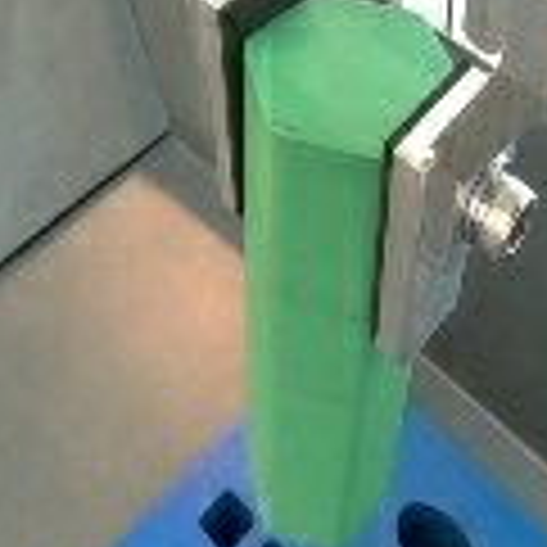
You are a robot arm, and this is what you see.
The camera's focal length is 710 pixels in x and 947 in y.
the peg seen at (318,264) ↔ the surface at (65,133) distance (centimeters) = 47
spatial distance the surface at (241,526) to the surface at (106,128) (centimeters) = 30
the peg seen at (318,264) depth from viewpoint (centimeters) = 13
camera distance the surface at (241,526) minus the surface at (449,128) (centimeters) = 28
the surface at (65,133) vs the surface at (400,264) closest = surface at (400,264)
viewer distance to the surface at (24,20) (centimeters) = 54
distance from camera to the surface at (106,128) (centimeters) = 58
